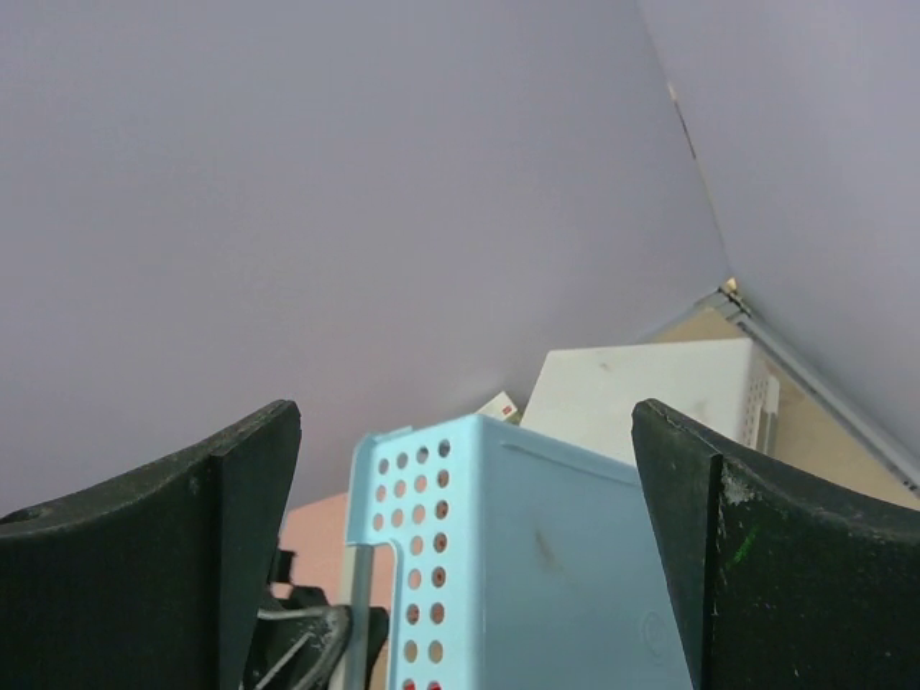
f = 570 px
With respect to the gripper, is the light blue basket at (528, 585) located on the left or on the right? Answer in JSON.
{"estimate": "right"}

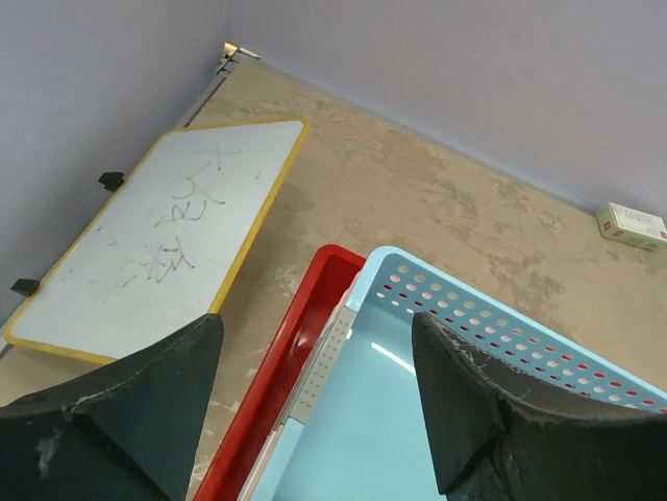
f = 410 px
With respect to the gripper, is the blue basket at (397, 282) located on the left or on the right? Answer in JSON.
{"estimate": "right"}

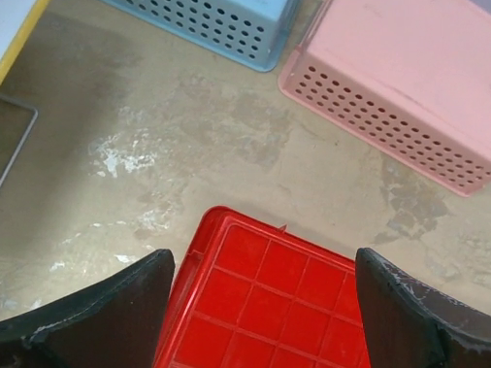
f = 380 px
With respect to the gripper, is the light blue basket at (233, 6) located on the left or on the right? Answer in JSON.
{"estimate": "left"}

